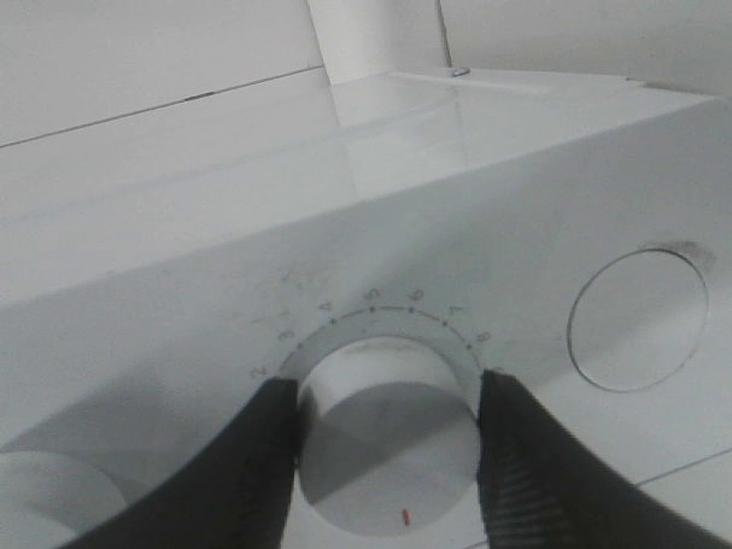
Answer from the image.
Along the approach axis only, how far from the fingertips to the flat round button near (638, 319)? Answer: Approximately 23 millimetres.
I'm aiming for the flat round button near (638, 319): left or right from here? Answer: It's right for the flat round button near (638, 319).
